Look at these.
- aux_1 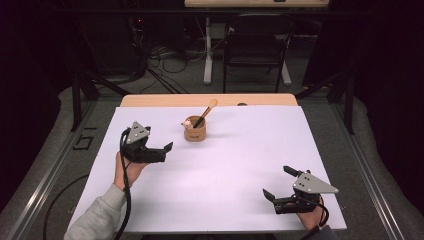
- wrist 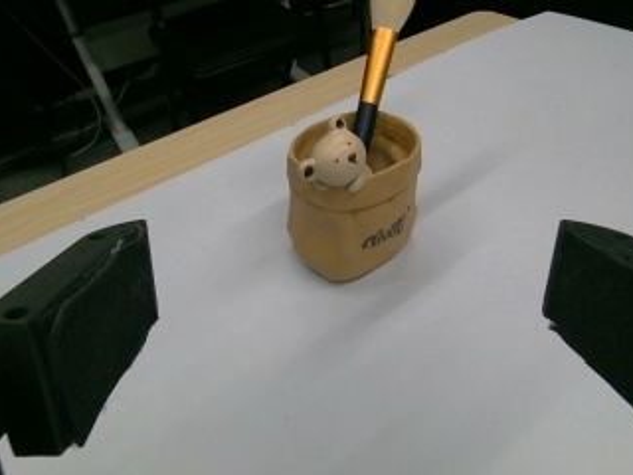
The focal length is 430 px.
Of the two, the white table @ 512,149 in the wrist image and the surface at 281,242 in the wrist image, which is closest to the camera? Should be the surface at 281,242 in the wrist image.
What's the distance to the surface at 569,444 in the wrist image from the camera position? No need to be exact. It's about 20 cm away.
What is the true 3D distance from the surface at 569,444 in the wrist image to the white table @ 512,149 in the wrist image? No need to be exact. Straight line: 23 cm.
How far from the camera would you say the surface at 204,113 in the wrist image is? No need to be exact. The depth is 165 cm.
